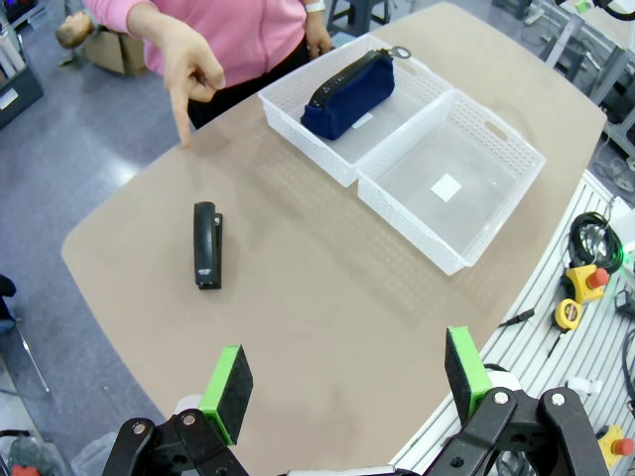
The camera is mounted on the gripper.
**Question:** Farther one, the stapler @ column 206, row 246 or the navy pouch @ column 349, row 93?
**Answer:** the navy pouch

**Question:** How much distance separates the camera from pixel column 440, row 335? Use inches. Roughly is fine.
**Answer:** 19 in

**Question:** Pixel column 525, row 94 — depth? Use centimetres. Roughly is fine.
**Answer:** 72 cm

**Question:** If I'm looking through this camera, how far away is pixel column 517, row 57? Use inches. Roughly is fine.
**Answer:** 31 in

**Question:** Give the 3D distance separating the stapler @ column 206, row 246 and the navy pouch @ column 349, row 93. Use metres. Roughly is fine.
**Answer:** 0.35 m

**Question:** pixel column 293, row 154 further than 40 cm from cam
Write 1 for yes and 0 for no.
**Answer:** 1

